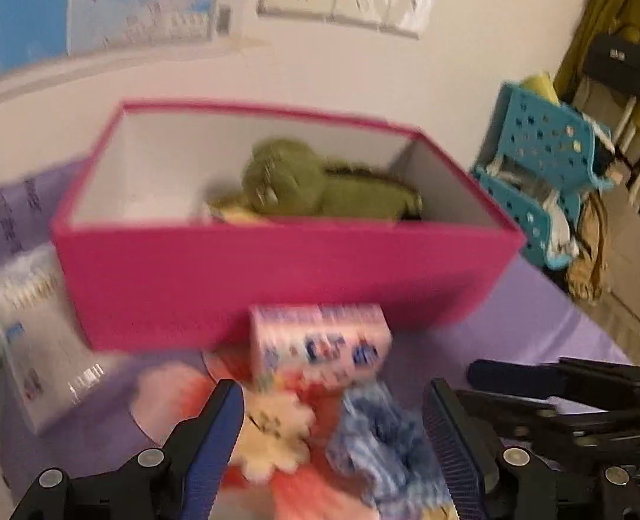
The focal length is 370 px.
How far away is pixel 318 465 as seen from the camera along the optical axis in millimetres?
180

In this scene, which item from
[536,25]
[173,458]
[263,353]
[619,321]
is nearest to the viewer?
[173,458]

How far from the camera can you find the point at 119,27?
22.4 cm

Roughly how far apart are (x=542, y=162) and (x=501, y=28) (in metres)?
0.291

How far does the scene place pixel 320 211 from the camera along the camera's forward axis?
26.2 cm

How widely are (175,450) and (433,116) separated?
61.7cm

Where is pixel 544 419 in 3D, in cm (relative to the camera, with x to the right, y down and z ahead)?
(9.1, 6.3, 11.7)

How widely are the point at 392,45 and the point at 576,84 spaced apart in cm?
76.2

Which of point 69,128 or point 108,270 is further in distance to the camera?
point 69,128

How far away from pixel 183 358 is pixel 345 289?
0.369 ft

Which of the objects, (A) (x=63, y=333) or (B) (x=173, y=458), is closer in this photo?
(B) (x=173, y=458)

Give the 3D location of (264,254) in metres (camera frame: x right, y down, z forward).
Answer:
(-0.027, -0.003, 0.176)

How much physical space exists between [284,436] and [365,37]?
42.6 cm

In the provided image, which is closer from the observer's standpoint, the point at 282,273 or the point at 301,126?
the point at 282,273

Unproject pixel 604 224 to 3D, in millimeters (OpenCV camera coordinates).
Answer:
(874, -133, 880)

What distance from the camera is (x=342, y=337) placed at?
7.45 inches

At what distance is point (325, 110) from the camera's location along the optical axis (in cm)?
42.7

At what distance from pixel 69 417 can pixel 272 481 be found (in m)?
0.127

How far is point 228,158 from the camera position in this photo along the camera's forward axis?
0.315 metres

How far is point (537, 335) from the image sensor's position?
0.285 meters

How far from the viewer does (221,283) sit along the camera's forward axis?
18.1 cm

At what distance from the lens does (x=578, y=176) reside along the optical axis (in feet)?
1.934

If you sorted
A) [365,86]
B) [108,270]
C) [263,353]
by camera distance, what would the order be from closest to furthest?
[108,270], [263,353], [365,86]
